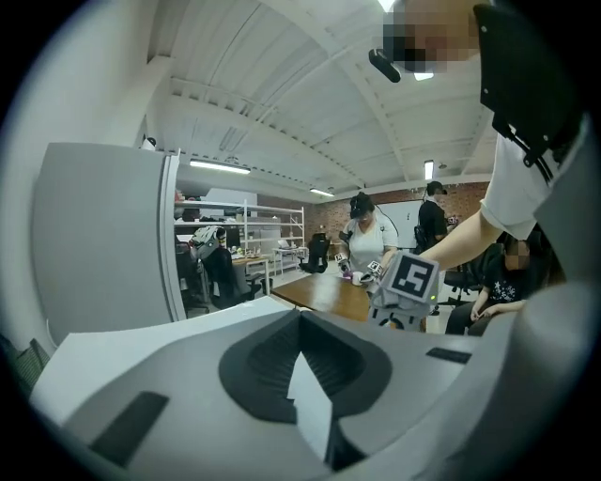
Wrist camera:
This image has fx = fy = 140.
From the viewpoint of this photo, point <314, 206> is 5.63 m away.
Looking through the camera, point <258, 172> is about 4.00 m away.
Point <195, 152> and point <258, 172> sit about 1.85 m from each other.
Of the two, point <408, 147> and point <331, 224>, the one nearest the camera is point <408, 147>.
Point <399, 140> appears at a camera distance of 2.29 m.
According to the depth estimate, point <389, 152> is 2.81 m from the camera.
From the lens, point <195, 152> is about 2.58 m away.
